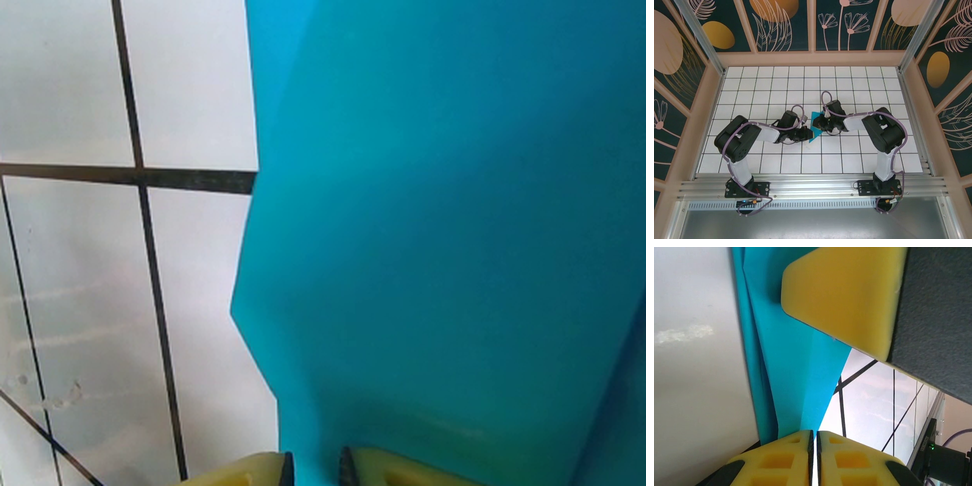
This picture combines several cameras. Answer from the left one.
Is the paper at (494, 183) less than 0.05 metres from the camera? No.
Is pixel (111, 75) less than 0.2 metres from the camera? Yes.
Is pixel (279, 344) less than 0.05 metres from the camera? No.
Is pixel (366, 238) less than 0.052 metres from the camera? No.
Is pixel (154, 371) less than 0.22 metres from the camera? Yes.
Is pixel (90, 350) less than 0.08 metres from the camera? No.
